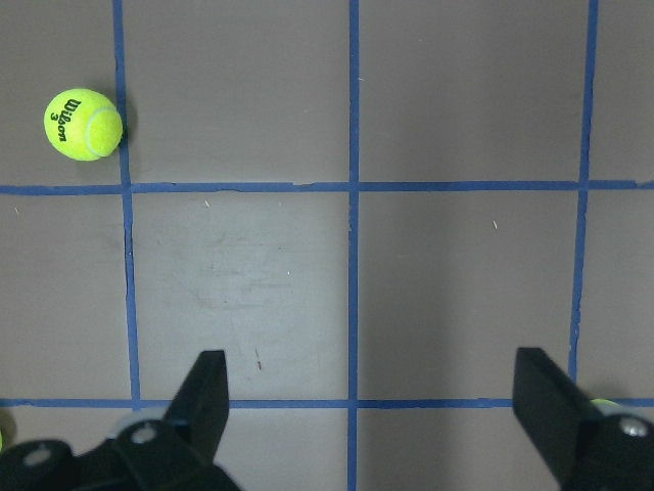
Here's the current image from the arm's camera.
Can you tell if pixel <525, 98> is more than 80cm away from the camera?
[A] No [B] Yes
A
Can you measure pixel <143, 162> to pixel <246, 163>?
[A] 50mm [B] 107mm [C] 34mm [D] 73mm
B
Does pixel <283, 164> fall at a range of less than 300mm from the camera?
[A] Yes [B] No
B
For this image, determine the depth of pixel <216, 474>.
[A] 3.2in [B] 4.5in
A
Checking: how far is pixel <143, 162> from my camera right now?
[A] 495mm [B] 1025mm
A
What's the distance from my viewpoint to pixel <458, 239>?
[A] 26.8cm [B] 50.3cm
B
